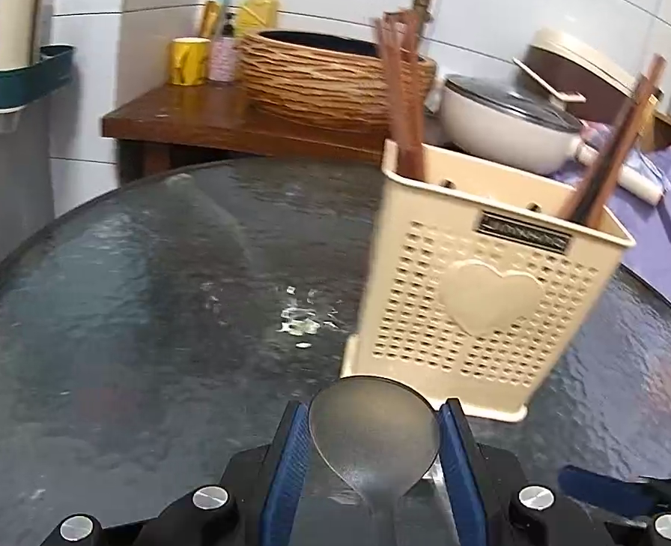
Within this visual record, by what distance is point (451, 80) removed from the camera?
774mm

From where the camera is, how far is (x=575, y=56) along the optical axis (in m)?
0.803

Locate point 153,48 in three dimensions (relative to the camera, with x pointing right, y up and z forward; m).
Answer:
(-0.387, 0.468, 0.828)

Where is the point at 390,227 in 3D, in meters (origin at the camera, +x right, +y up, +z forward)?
(0.027, 0.023, 0.228)

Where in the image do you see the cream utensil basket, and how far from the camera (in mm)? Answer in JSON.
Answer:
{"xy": [475, 314], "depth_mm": 249}

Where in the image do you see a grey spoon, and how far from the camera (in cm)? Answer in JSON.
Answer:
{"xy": [375, 443], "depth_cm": 12.0}

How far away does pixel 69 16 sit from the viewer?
2.137 ft

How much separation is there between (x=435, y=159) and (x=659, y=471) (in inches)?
11.46

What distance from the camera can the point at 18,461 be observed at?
0.205 meters

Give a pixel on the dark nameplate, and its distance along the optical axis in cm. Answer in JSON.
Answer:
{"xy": [523, 237], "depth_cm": 21.8}

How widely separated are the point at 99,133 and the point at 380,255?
77.4 centimetres

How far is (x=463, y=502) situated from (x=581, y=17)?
49.76 inches

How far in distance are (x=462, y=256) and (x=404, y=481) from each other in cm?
14.5

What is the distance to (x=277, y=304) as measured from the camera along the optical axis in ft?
1.206

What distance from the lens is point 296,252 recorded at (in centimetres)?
43.8

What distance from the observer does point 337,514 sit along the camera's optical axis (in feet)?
0.737

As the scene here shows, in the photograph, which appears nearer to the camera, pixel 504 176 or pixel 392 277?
pixel 392 277

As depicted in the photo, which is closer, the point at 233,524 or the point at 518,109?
the point at 233,524

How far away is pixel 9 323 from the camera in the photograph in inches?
11.40
